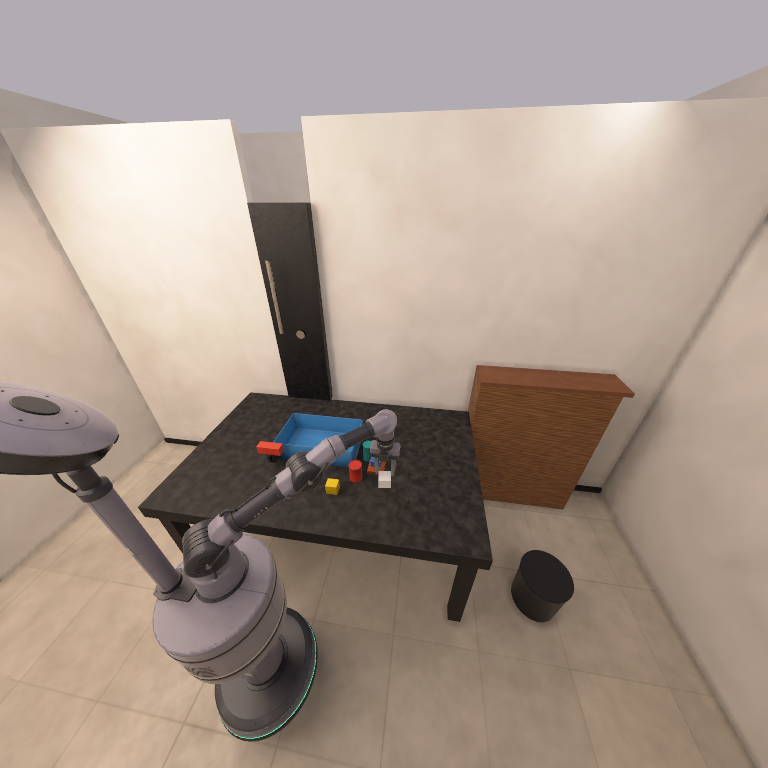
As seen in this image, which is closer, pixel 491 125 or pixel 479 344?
pixel 491 125

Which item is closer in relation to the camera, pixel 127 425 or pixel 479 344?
pixel 479 344

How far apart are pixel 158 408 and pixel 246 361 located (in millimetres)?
1161

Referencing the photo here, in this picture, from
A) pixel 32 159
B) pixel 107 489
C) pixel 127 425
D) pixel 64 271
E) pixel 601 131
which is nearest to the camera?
pixel 107 489

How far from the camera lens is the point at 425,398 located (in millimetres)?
2125

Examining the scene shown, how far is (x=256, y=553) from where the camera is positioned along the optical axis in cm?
99.3

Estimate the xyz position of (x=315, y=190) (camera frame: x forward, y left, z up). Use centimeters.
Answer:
(153.3, 36.5, 103.2)

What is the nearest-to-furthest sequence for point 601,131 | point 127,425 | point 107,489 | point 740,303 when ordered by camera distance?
1. point 107,489
2. point 601,131
3. point 740,303
4. point 127,425

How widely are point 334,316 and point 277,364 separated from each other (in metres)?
0.623

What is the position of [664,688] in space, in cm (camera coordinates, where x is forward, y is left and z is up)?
(139.4, -136.0, -147.7)

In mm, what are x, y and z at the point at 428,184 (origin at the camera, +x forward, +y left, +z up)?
(1446, -224, 1003)

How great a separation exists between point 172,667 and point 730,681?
2.664 meters

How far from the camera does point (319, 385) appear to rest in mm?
2133

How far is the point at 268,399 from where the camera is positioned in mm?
2209

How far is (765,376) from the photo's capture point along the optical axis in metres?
1.275

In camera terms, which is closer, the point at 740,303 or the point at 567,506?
the point at 740,303

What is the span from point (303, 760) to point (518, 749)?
3.018 ft

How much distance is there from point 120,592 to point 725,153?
3833 mm

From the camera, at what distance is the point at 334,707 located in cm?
134.2

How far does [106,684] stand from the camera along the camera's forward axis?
1.406m

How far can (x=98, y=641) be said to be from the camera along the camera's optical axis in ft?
5.067

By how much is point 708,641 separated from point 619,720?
60.5cm

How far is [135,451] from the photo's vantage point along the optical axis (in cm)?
258.6
